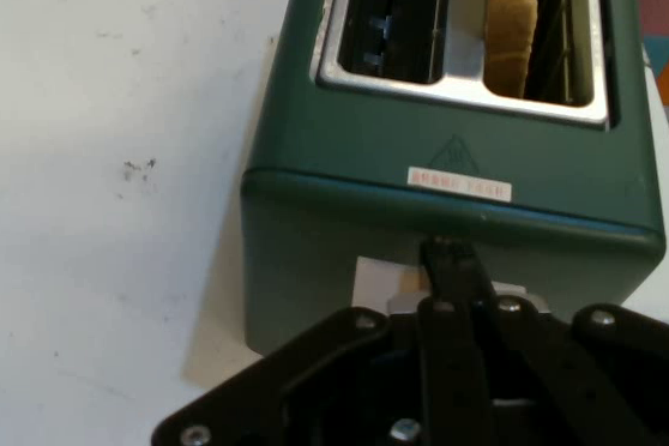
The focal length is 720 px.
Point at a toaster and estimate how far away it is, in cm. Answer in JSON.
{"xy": [385, 149], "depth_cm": 22.1}
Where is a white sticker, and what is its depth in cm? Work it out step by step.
Pixel: (441, 181)
Endpoints: (407, 175), (511, 192)
Size in pixels = √((511 - 407)² + (192 - 175)²) = 105 px
Physical size ≈ 3.1 cm
Distance from the camera = focal length · physical size / size in pixels = 720 · 3.1 / 105 = 21.3 cm
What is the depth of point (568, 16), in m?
0.278
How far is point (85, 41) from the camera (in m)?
0.457
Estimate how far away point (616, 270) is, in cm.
21.9
